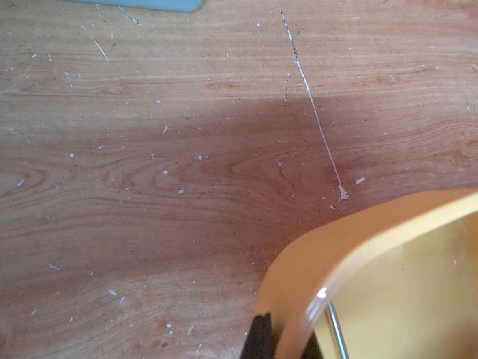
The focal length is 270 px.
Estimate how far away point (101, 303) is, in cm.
17.4
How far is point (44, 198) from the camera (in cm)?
18.1
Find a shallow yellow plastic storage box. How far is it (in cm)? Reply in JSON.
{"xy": [467, 281], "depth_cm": 16.8}
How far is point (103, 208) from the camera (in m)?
0.187
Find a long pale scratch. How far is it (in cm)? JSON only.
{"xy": [343, 193], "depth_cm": 22.8}
